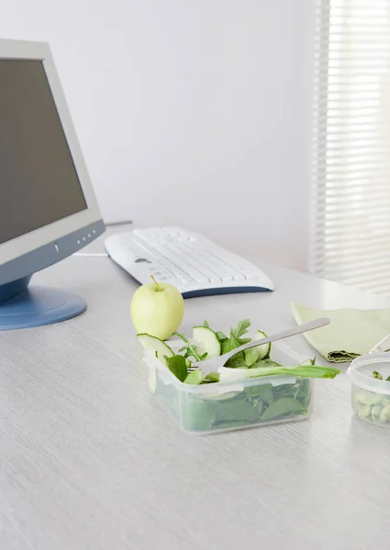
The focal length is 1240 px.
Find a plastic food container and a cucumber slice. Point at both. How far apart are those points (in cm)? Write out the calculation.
Plastic food container: pixel (233, 398), depth ~ 136.7 cm
Cucumber slice: pixel (156, 346), depth ~ 146.2 cm
Difference across the image ~ 10.2 cm
Depth difference = 146.2 - 136.7 = 9.5 cm
Total distance = sqrt(difference across the image**2 + depth difference**2) = sqrt(10.2**2 + 9.5**2) = 13.9 cm
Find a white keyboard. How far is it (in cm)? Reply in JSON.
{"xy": [185, 262], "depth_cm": 207.7}
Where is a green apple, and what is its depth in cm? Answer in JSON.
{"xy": [157, 309], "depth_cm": 166.1}
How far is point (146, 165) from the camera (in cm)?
283.1
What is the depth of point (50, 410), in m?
1.449
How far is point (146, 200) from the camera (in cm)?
285.6
